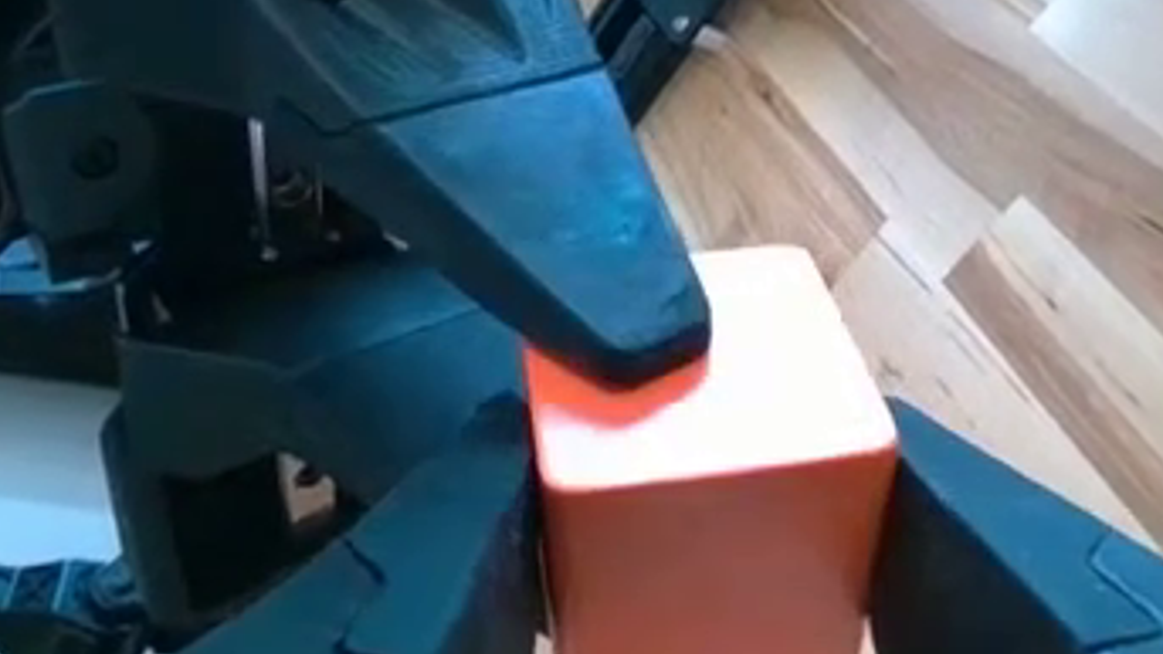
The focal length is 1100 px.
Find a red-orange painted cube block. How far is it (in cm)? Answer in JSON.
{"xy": [710, 476], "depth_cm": 8.7}
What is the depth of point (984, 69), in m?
0.428
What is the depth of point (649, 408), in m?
0.092
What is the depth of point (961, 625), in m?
0.076
